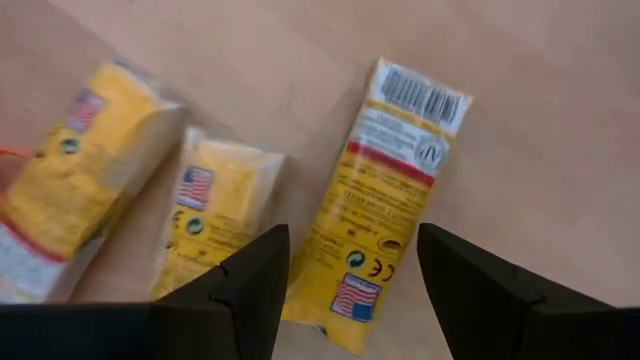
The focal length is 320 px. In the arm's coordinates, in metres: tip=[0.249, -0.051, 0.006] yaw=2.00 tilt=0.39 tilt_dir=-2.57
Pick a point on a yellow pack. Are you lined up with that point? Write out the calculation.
Yellow pack: at (347, 258)
Going straight down, the gripper lands at: (352, 236)
Error right in the picture ≈ -0.002 m
Error up in the picture ≈ -0.006 m
Picture right, in the arm's axes = (cos(yaw), sin(yaw)) = (cos(2.00), sin(2.00)) = (-0.416, 0.909)
Picture up, in the arm's axes = (-sin(yaw), cos(yaw)) = (-0.909, -0.416)
Move = error right × picture right + error up × picture up = -0.002 × (-0.416, 0.909) + (-0.006) × (-0.909, -0.416) = (0.006, 0.001) m
Goal = tip + move = (0.249, -0.051) + (0.006, 0.001) = (0.255, -0.050) m
Distance to move = √(0.006² + 0.001²) = 0.006 m
Lined up (within 0.02 m)? 0.006 < 0.02, so yes
